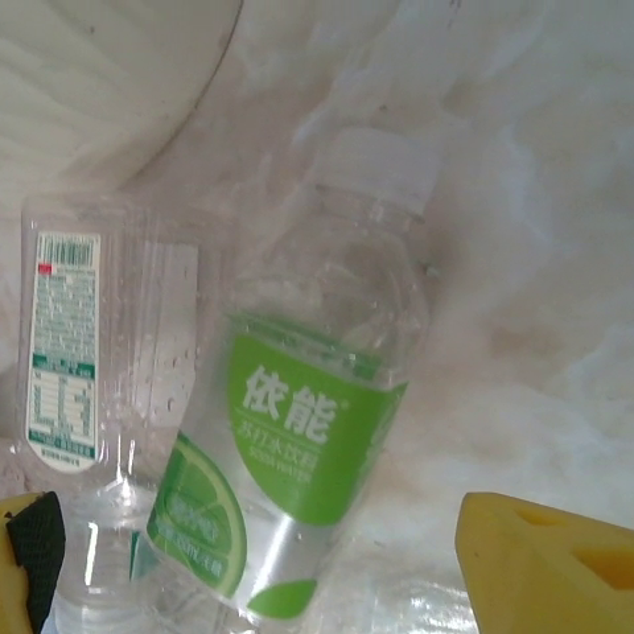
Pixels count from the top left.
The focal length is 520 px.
In top-left-origin pixel coordinates, would checking whether the y of the bottle seen at 299,390 exceeds the y of the barcode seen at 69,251 return true?
yes

Coming at the barcode from the side opposite the bottle seen at 299,390: is that the left or right in the camera image?
left

Which direction, left or right, must x grow across the image so that the barcode gets a smaller x than the bottle seen at 299,390?
right

Counting pixel rows from the top of the image, which of the bottle seen at 299,390 or the barcode has the lower row index?
the barcode

